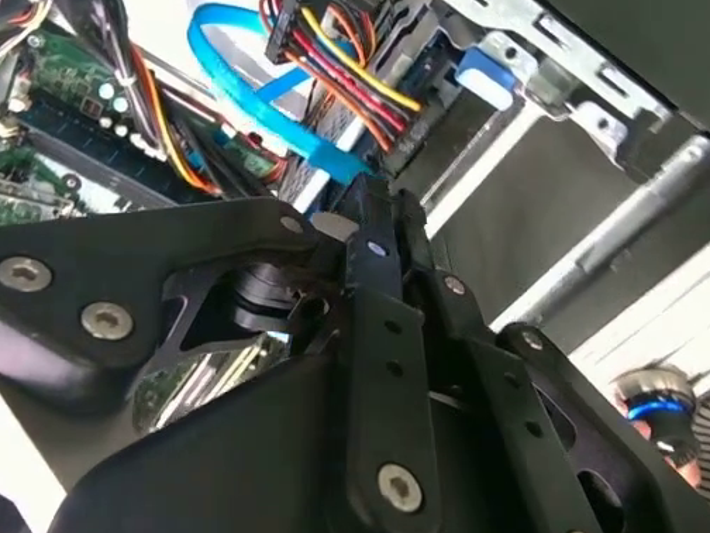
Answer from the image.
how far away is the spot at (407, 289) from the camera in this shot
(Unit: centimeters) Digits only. 13.6
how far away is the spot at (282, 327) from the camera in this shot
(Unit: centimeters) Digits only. 11.4
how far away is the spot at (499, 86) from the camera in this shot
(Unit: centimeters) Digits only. 15.3
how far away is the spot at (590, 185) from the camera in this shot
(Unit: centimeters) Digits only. 20.3
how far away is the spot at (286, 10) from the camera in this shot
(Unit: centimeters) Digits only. 15.2
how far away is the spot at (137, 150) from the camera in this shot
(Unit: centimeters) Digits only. 31.2
